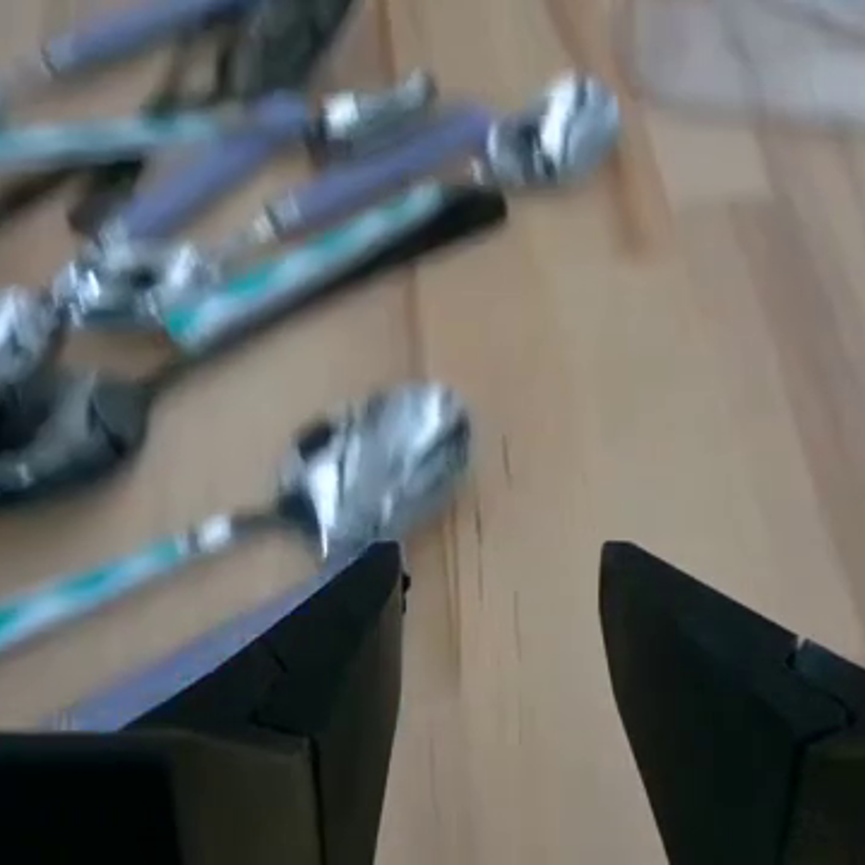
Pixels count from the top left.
- the handle located at (436,215) lateral side vs the fingertips: Left.
- the handle located at (436,215) offset from the fingertips along pointing direction: 17.9 centimeters.
- fingertips to the spoon located at (378,457) along approach axis: 9.9 centimeters.
- the spoon located at (378,457) left-right relation to gripper: Left.
